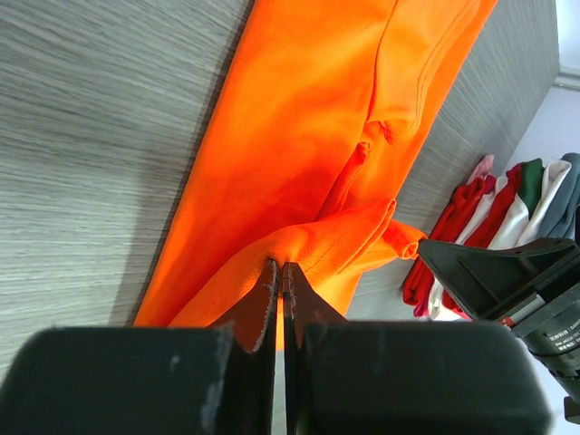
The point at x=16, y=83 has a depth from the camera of 11.9 cm.
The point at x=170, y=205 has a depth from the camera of 18.5 cm.
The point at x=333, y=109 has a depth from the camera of 22.0 cm.
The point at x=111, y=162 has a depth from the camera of 15.3 cm.
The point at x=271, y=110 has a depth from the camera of 19.3 cm.
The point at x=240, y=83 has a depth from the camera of 17.2 cm.
